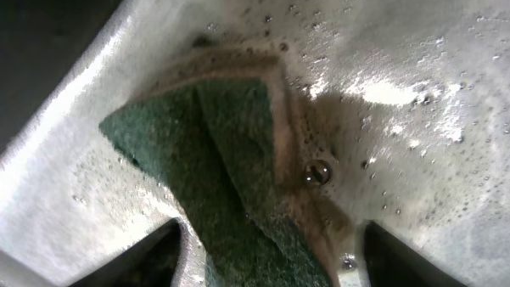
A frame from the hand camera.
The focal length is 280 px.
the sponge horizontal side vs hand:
left
